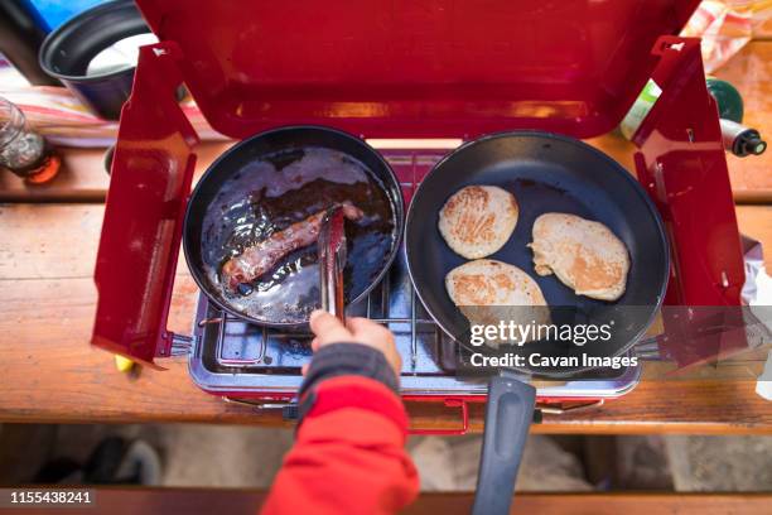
From the camera's point of view, is the cooking pancake at pixel [580, 255] more than 350 mm away?

Yes

Tell me the distance between the camera and the black frying pan at pixel [286, 200].

737 mm

farther from camera: the spot at [91, 173] or the bacon strip?

The spot at [91, 173]

